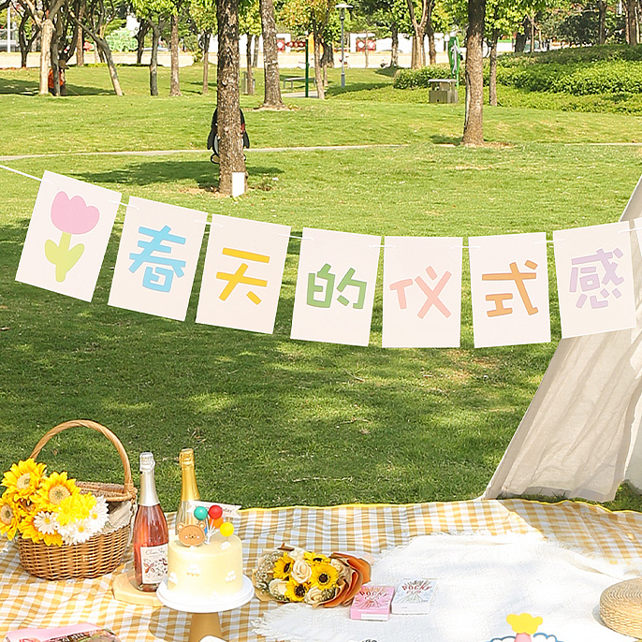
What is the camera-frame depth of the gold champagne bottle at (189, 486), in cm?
332.8
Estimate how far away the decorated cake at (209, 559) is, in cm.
298.8
